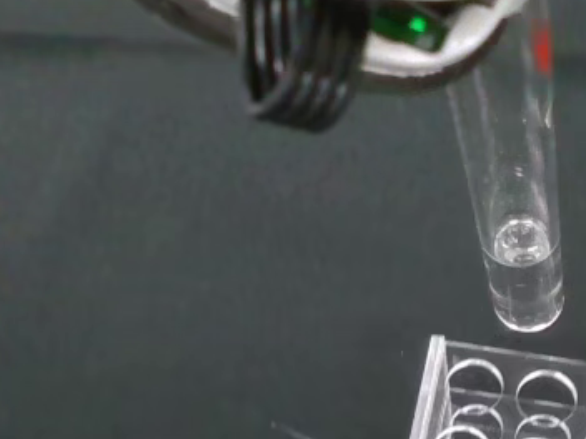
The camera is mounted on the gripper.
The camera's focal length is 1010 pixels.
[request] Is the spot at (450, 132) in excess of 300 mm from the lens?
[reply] yes
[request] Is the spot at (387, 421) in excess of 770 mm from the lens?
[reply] no
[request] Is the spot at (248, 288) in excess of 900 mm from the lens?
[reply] no
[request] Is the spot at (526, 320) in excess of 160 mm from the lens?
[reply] yes
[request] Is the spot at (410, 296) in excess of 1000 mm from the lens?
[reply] no
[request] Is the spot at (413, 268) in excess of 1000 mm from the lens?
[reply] no
